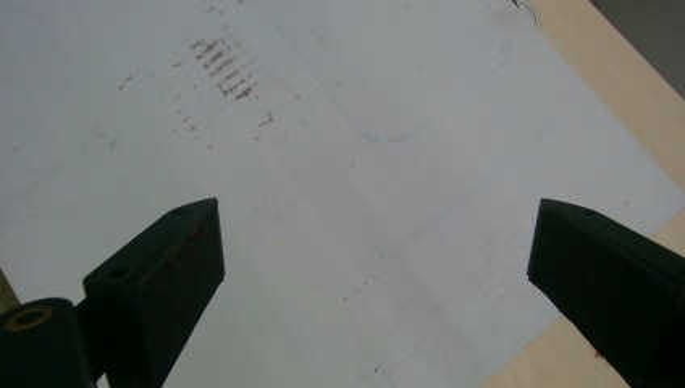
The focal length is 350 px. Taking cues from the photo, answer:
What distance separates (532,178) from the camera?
30.9 centimetres

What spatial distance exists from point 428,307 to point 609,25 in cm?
33.3

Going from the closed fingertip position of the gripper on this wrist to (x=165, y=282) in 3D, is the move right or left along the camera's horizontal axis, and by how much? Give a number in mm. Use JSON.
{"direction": "left", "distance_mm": 43}

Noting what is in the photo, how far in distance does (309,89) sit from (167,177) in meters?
0.144

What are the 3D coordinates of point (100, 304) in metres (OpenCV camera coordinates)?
(-0.042, 0.019, 0.060)

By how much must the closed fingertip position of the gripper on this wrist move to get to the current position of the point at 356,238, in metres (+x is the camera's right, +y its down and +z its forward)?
(0.004, 0.028, 0.180)

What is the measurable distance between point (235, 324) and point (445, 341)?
0.168 metres

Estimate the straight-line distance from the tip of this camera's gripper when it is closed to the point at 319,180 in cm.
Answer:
19.1

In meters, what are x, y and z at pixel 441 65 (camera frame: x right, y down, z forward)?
(0.094, -0.120, 0.325)

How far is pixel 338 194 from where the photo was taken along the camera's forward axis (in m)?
0.298

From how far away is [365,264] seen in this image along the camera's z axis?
0.289m

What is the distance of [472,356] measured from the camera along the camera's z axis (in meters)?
0.279

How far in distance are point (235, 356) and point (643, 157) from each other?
39.7 cm

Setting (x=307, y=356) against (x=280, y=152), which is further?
(x=280, y=152)

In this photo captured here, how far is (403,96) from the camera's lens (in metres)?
0.318

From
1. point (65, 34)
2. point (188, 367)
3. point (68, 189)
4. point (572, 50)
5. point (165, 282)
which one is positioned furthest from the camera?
point (572, 50)

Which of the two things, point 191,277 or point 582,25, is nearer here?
point 191,277

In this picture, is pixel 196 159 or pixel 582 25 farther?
pixel 582 25

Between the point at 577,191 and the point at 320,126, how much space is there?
0.771 ft

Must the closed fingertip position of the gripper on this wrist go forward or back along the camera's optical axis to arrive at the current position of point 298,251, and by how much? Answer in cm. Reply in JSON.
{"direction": "forward", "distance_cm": 17.6}

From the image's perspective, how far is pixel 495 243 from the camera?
0.297 metres

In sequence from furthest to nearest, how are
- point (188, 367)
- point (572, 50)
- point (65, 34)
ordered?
point (572, 50), point (65, 34), point (188, 367)

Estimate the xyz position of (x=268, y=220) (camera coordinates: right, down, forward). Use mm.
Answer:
(-60, 21, 292)

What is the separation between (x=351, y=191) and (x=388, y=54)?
0.443ft

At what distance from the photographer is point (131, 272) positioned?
0.062m

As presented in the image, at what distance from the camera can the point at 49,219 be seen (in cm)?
28.5

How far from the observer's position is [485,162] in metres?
0.310
